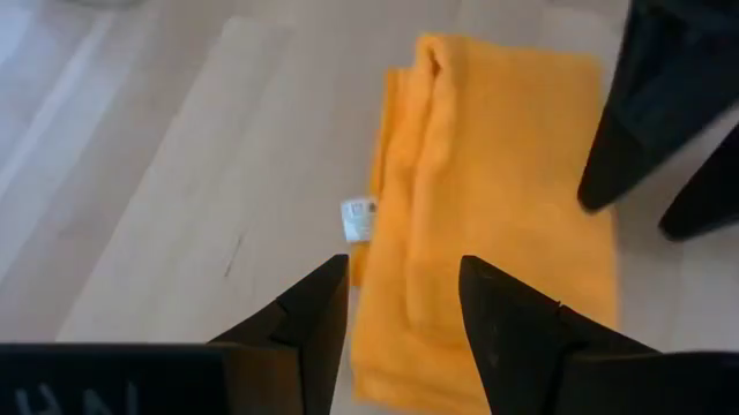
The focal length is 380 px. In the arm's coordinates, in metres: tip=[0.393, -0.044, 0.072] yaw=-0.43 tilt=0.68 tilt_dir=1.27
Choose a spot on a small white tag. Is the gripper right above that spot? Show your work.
Small white tag: at (358, 208)
Going straight down, the gripper lands at: (409, 294)
Offset right in the image ≈ -0.024 m
Offset up in the image ≈ 0.044 m
Image right, in the arm's axes = (cos(yaw), sin(yaw)) = (cos(-0.43), sin(-0.43)) = (0.909, -0.417)
Image up, in the arm's axes = (-sin(yaw), cos(yaw)) = (0.417, 0.909)
Move = offset right * image right + offset up * image up = -0.024 * (0.909, -0.417) + 0.044 * (0.417, 0.909) = (-0.003, 0.050) m
New position = tip + move = (0.393, -0.044) + (-0.003, 0.050) = (0.390, 0.006) m
Length of the move = sqrt((-0.003)^2 + 0.050^2) = 0.050 m
Lined up (within 0.02 m)? 0.050 >= 0.02, so no
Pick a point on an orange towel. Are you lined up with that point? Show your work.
Orange towel: at (493, 107)
Going straight down, the gripper lands at: (409, 294)
Offset right in the image ≈ 0.042 m
Offset up in the image ≈ 0.085 m
Image right, in the arm's axes = (cos(yaw), sin(yaw)) = (cos(-0.43), sin(-0.43)) = (0.909, -0.417)
Image up, in the arm's axes = (-sin(yaw), cos(yaw)) = (0.417, 0.909)
Move = offset right * image right + offset up * image up = 0.042 * (0.909, -0.417) + 0.085 * (0.417, 0.909) = (0.074, 0.060) m
New position = tip + move = (0.393, -0.044) + (0.074, 0.060) = (0.467, 0.016) m
Length of the move = sqrt(0.074^2 + 0.060^2) = 0.095 m
Lined up (within 0.02 m)? 0.095 >= 0.02, so no
